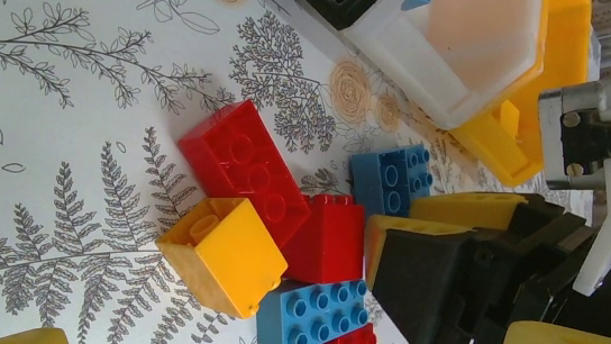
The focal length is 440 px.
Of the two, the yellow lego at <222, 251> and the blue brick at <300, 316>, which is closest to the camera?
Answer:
Pretty sure it's the yellow lego.
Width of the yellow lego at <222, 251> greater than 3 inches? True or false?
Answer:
false
